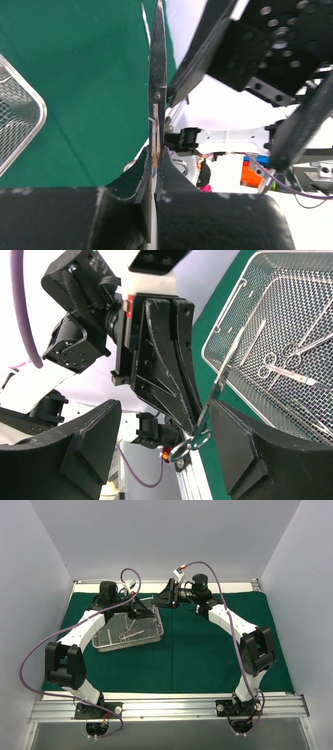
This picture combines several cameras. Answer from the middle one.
please estimate depth for the tray at [281, 312]
Options: 0.217 m | 0.119 m | 0.727 m | 0.397 m
0.397 m
Give the lateral move that would center the gripper on the tray at [281, 312].
Options: 0.230 m to the right | 0.230 m to the left
0.230 m to the right
